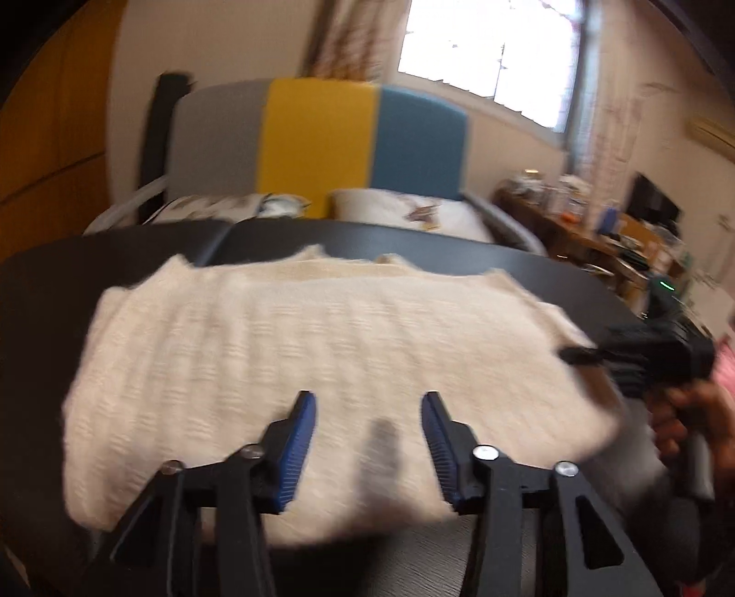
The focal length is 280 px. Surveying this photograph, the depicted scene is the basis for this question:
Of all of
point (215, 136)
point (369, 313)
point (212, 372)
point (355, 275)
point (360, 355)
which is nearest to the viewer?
point (212, 372)

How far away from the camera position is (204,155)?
0.733 metres

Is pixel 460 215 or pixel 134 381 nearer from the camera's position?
pixel 134 381

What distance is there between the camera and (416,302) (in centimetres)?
23.3

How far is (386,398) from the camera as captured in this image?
0.155 meters

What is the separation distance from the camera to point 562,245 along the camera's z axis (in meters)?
0.934

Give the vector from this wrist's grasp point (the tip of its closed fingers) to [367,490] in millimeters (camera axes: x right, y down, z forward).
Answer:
(0, 44, -17)

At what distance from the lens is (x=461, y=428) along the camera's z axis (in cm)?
8.9

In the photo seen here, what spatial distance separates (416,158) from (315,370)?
3.124ft

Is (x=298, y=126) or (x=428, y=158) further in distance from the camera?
(x=428, y=158)

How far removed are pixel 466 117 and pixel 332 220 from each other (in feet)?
2.807

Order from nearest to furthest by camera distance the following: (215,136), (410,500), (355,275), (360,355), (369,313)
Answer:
(410,500), (360,355), (369,313), (355,275), (215,136)

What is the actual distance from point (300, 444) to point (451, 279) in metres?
0.269

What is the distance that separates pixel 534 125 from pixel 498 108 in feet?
0.842

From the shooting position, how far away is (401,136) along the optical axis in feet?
2.708

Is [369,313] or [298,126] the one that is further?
[298,126]

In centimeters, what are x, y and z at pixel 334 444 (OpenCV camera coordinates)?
(-1.6, 6.1, 12.9)

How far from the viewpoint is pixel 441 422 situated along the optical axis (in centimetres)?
9.2

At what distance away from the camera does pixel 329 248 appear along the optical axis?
0.377 m

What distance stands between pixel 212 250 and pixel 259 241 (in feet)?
0.229

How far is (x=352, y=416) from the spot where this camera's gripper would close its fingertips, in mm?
21

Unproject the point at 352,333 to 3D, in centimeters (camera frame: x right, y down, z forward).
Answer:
(-1.0, 0.8, 18.7)

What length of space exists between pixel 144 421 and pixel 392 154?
99.3cm

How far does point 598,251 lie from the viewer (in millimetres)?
1039

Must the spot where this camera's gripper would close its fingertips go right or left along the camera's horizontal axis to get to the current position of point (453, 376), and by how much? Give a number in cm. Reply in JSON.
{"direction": "right", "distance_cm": 5.7}

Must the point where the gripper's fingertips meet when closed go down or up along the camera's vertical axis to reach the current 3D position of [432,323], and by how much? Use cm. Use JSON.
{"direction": "up", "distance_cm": 3.3}

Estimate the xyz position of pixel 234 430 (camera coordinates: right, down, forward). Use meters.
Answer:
(-0.066, 0.055, 0.122)
